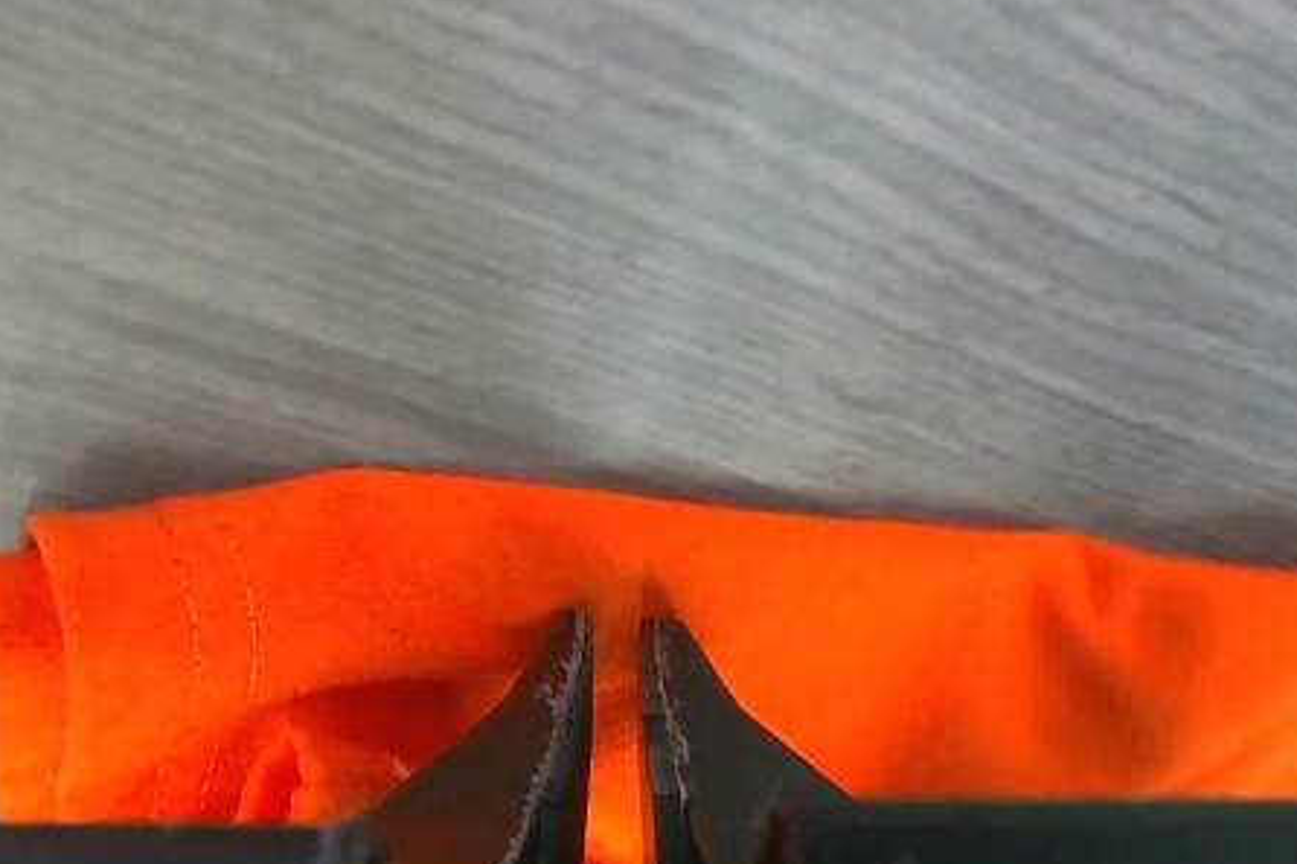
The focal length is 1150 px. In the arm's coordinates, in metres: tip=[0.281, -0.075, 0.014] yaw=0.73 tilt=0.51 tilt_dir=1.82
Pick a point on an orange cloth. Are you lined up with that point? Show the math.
Orange cloth: at (251, 656)
Going straight down, the gripper lands at: (611, 616)
Gap right in the image ≈ -0.045 m
Gap up in the image ≈ 0.005 m (measured in the arm's xy plane; from this camera angle, the point appears below the landing spot)
Image right, in the arm's axes = (cos(yaw), sin(yaw)) = (cos(0.73), sin(0.73)) = (0.745, 0.667)
Image up, in the arm's axes = (-sin(yaw), cos(yaw)) = (-0.667, 0.745)
Move = gap right × image right + gap up × image up = -0.045 × (0.745, 0.667) + 0.005 × (-0.667, 0.745) = (-0.037, -0.026) m
Goal = tip + move = (0.281, -0.075) + (-0.037, -0.026) = (0.244, -0.101) m
Length of the move = √((-0.037)² + (-0.026)²) = 0.045 m
Lined up (within 0.02 m)? 0.045 ≥ 0.02, so no
